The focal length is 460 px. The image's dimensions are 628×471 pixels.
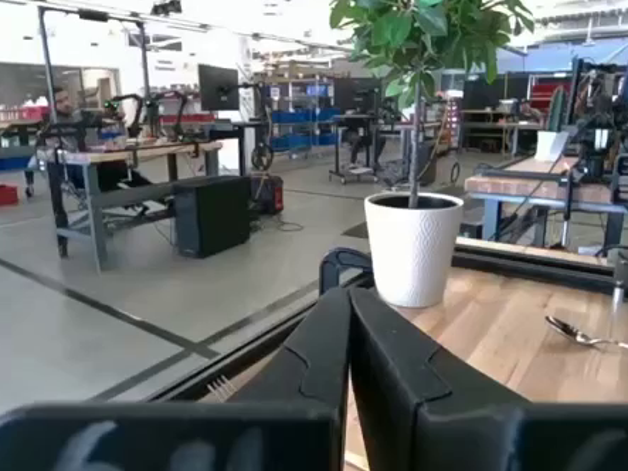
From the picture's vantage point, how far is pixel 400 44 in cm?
52.4

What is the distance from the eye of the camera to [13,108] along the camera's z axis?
17.095 feet

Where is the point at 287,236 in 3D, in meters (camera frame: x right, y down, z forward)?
(-0.253, 0.005, 4.284)

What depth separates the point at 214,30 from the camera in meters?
5.699

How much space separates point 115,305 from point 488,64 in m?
2.773

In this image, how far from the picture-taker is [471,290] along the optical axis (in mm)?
693

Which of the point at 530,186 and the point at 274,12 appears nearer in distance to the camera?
the point at 530,186

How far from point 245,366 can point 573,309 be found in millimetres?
440

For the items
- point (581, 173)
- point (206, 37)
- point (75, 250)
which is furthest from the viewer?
point (206, 37)

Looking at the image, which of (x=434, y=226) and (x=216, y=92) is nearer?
(x=434, y=226)

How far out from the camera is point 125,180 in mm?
3691

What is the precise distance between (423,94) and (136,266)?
3335 mm

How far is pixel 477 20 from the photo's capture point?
20.98 inches

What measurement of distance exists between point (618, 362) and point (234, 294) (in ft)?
8.750

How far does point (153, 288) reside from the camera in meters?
3.091

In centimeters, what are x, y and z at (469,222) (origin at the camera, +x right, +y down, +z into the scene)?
(89.0, -7.8, 263.4)

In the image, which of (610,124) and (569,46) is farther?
(569,46)

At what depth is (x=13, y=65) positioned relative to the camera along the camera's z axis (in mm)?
5352

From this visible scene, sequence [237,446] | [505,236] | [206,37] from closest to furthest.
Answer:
[237,446], [505,236], [206,37]

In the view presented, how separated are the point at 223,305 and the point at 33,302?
1.225 m

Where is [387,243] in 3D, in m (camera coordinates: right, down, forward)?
(0.097, 0.010, 0.611)

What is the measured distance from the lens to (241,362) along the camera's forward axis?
0.487m

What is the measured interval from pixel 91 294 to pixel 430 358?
10.874ft
